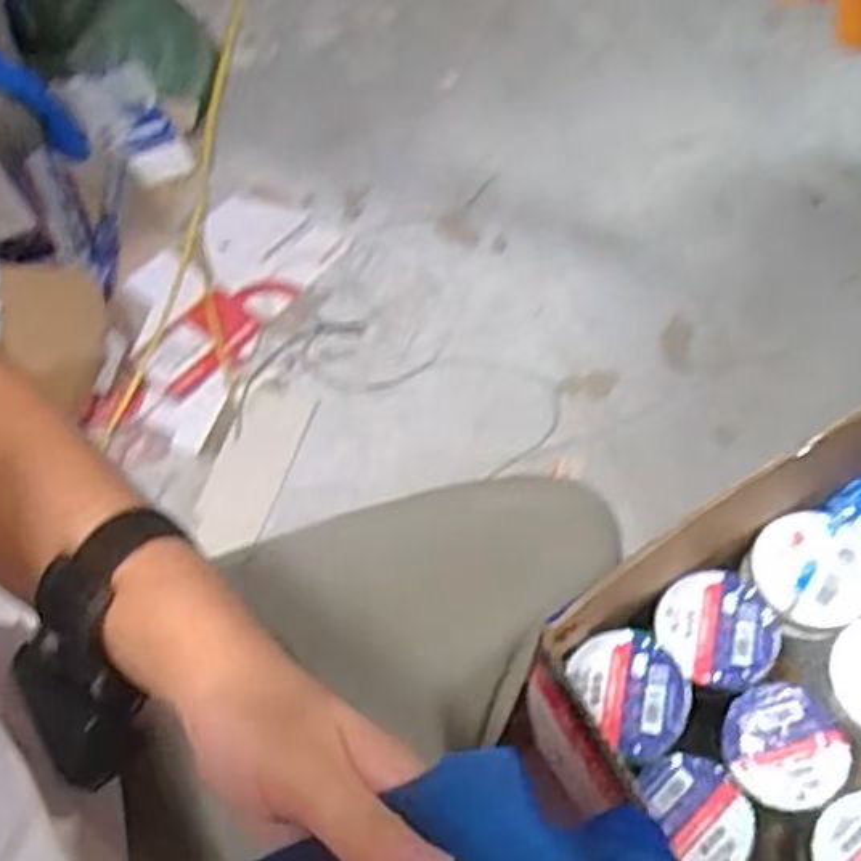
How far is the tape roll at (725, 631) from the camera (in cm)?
55.5
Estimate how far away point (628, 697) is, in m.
0.517
